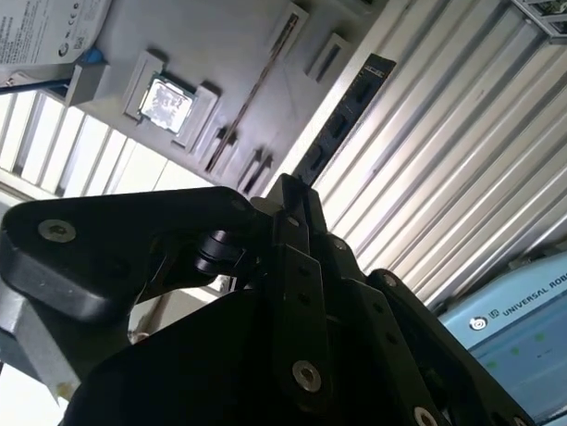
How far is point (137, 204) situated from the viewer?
0.298 feet

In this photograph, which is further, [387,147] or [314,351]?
[387,147]

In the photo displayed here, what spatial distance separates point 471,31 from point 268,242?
0.875 ft

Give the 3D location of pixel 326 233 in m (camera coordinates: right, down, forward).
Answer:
(0.015, 0.007, 0.128)

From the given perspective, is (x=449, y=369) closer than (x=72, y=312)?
No

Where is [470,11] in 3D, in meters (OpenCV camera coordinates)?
(0.139, -0.150, 0.269)

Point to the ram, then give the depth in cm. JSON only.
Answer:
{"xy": [342, 120], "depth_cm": 14.5}

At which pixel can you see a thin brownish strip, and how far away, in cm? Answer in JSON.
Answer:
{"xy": [239, 117], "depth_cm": 29.7}

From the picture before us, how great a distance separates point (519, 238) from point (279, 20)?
29.8 cm

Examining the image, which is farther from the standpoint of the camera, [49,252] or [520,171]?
[520,171]

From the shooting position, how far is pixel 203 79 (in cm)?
28.6

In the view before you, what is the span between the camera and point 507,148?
314 mm

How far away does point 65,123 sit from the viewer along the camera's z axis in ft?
1.021

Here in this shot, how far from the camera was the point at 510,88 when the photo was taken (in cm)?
29.3

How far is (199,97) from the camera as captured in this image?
285 millimetres

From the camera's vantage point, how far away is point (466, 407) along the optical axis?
0.263 ft

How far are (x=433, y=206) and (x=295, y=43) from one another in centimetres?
18.9

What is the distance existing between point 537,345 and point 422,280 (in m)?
0.137

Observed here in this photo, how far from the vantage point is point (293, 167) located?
1.047 feet
